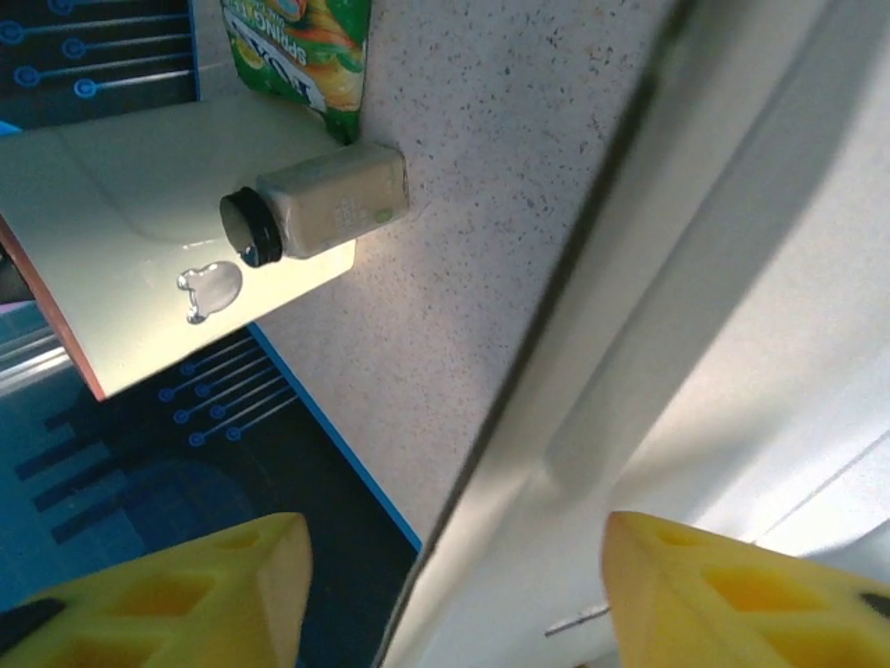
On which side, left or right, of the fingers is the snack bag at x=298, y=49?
left

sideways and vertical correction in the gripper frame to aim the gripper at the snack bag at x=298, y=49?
left by 9 centimetres and up by 8 centimetres

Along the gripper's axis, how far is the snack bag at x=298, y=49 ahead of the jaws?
29 centimetres

